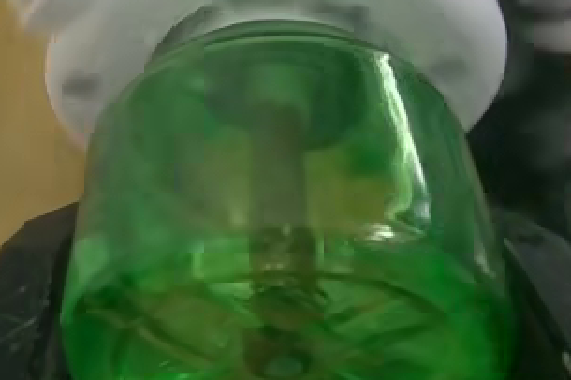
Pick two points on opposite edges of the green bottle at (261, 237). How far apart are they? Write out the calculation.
Actual size ~ 3.8 cm
Endpoints: (75, 237), (493, 237)
Apparent size = 493 - 75 = 418 px
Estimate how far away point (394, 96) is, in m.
0.071
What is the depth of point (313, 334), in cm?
6.6
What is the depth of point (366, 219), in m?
0.062
